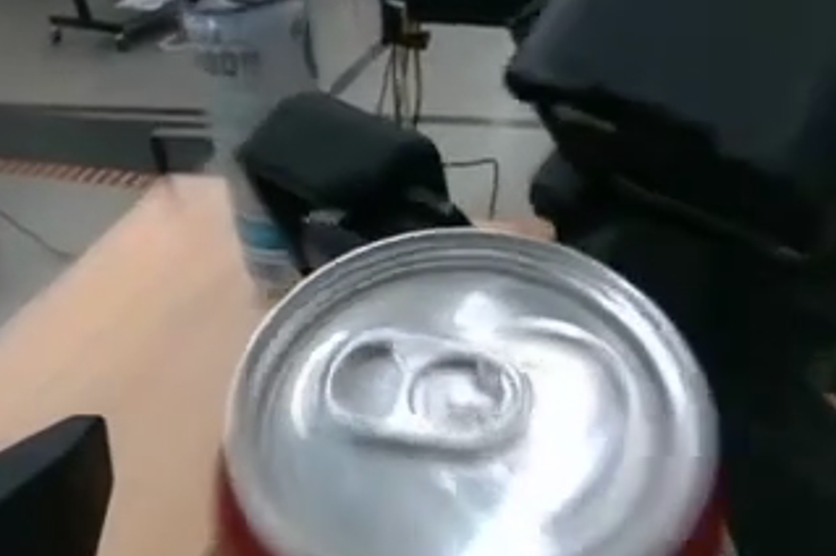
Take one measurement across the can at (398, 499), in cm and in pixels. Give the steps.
Physical size ≈ 5.6 cm
Opposite edges: (218, 499), (714, 499)
Size in the image = 714 - 218 = 496 px
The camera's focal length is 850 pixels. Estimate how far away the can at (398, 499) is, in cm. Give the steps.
Distance from the camera = focal length * physical size / size in the image = 850 * 5.6 / 496 = 9.6 cm
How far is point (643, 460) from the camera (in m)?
0.095
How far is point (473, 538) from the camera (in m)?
0.092
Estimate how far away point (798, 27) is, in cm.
10.2
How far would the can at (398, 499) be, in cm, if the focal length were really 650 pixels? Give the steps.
Distance from the camera = focal length * physical size / size in the image = 650 * 5.6 / 496 = 7.3 cm
